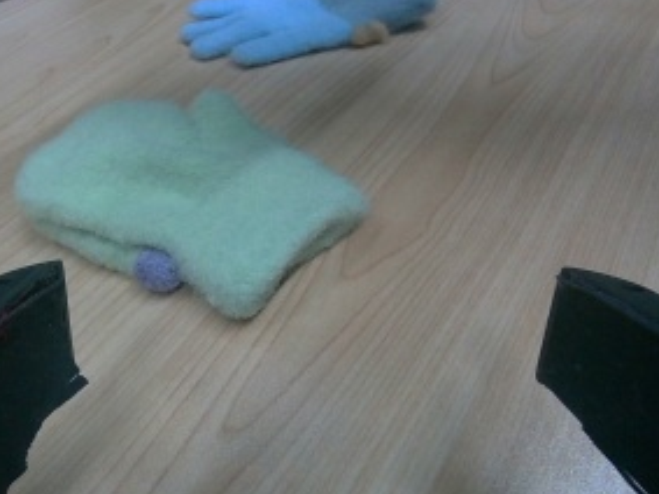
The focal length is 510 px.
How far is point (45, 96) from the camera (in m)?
0.267
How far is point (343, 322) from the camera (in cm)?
14.5
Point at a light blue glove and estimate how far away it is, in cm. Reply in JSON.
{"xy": [294, 17], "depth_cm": 26.8}
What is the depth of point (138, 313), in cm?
15.7
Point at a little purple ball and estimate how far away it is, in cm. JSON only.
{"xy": [157, 269], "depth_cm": 15.5}
